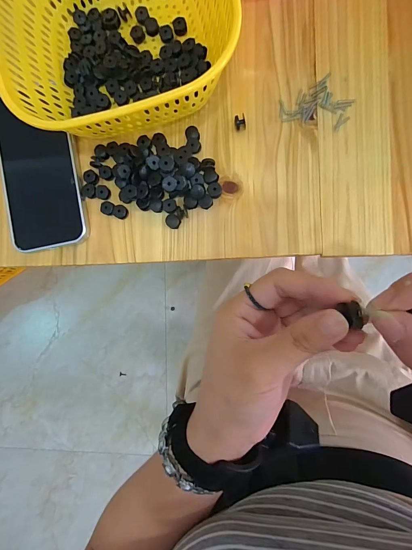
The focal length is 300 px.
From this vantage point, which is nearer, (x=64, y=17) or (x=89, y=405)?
(x=64, y=17)

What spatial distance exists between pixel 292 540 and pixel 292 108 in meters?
0.345

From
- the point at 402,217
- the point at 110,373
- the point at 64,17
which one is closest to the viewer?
the point at 402,217

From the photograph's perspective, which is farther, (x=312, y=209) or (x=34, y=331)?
(x=34, y=331)

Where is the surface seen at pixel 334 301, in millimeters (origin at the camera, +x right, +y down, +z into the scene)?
(65, 13, 150)

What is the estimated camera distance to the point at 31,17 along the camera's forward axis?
271 mm

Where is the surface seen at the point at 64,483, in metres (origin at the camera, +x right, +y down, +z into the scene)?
(-0.517, 0.760, 1.078)

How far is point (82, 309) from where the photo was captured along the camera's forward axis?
1095 millimetres

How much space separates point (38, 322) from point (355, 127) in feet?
3.948

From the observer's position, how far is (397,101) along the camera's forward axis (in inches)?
10.65

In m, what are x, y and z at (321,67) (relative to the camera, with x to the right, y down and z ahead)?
(0.110, -0.196, 0.280)

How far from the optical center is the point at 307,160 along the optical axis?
28.0cm

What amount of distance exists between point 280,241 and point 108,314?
3.029ft

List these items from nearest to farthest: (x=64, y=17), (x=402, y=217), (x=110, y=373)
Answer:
1. (x=402, y=217)
2. (x=64, y=17)
3. (x=110, y=373)

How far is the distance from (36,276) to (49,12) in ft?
3.348

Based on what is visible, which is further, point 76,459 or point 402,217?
point 76,459

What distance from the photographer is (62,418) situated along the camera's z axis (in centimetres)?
108.5

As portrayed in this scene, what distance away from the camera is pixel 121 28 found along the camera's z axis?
0.985 feet

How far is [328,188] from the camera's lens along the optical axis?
276mm

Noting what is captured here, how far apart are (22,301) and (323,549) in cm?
125.1

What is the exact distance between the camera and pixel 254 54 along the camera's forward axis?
288 millimetres

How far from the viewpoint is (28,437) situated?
3.584 feet

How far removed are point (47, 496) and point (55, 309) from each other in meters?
0.681
